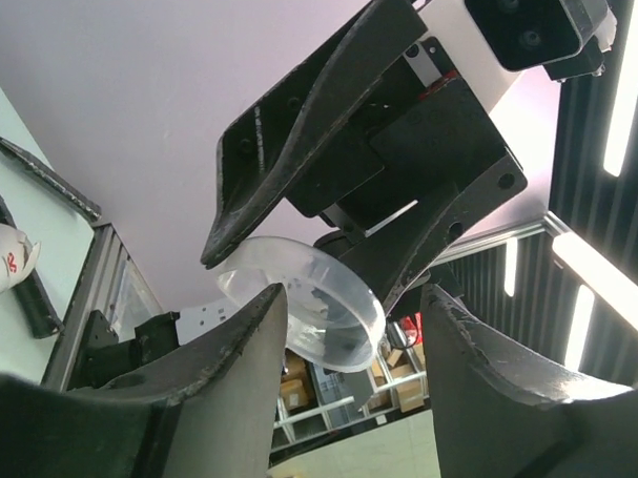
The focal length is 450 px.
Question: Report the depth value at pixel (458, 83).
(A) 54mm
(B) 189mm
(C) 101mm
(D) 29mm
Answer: (B)

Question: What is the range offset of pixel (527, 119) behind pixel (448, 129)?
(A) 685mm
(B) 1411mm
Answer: (A)

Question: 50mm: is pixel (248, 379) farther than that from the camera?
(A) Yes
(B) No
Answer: (A)

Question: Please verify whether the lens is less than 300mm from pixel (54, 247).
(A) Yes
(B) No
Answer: (B)

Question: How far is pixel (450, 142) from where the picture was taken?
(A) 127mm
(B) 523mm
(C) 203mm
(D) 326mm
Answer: (C)

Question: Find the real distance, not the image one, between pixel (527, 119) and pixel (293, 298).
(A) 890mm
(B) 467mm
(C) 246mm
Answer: (A)

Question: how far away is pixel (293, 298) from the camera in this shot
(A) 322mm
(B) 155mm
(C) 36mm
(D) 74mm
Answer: (B)

